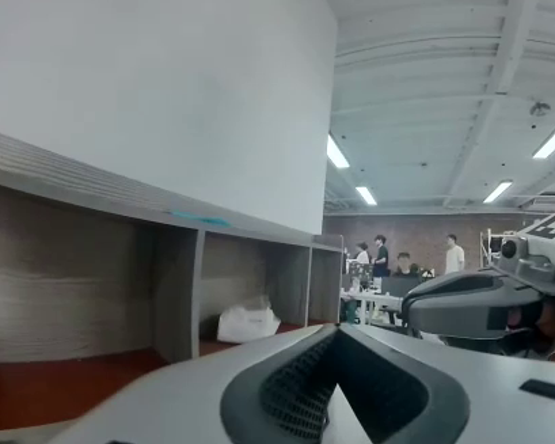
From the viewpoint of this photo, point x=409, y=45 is 1109 millimetres away.
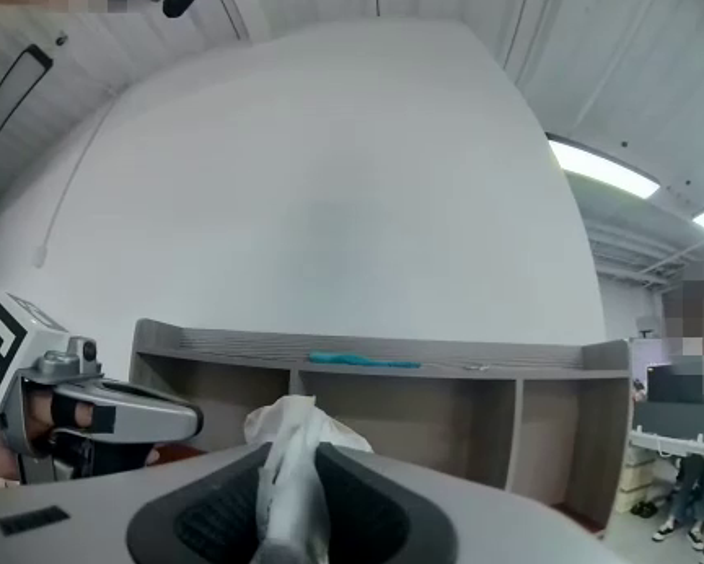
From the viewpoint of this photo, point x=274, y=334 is 452 millimetres away.
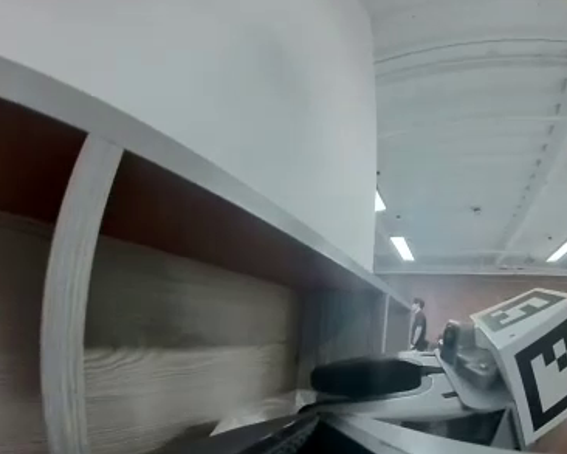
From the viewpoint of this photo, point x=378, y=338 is 264 millimetres away.
